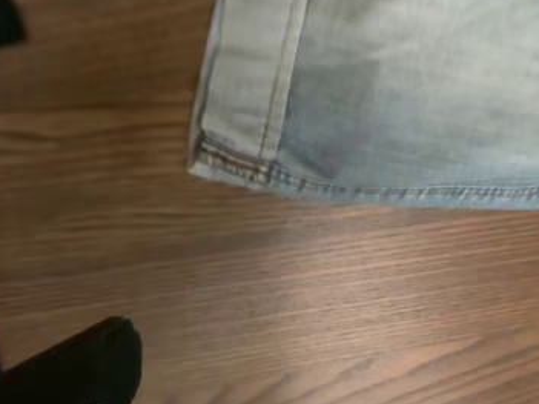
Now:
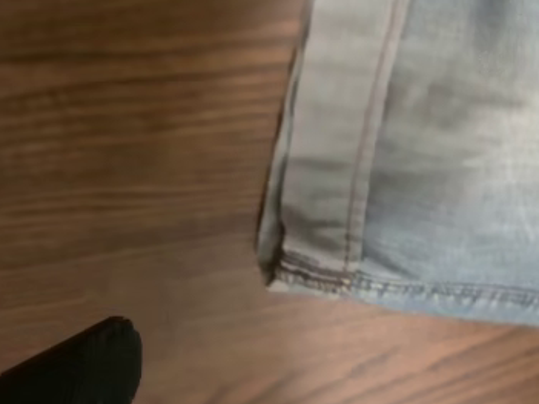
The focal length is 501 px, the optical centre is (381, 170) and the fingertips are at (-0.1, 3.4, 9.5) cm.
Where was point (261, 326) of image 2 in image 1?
[262, 331]
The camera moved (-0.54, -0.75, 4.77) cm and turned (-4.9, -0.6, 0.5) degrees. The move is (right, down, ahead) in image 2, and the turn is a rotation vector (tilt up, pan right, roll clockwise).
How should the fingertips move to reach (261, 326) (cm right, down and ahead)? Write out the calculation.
In image 1: (262, 331)
Lens distortion: small
Corrected for the turn = (262, 331) rotated by (4.9, 0.6, -0.5) degrees = (271, 286)
Disparity in y = 286 - 326 = -40 px
Pixels from centre = 286 - 170 = 116 px
Depth = (focal length × move down - pixels from centre × move ahead) / disparity = (501 × (-0.75) - 116 × 4.77) / (-40) = (-375.75 - 553.32) / (-40) = -929.07 / (-40) = 23.2 cm
Right of the camera = (x - centre x) × depth / focal length = (261 - 381) × 23.2 / 501 = -5.6 cm
Down from the camera = (y - centre y) × depth / focal length = (326 - 170) × 23.2 / 501 = 7.2 cm
From the fingertips = (right, down, depth) - fingertips = (-5.6, 7.2, 23.2) - (-0.1, 3.4, 9.5) = (-5.5, 3.8, 13.7) cm
Is that point where the fingertips would close? no
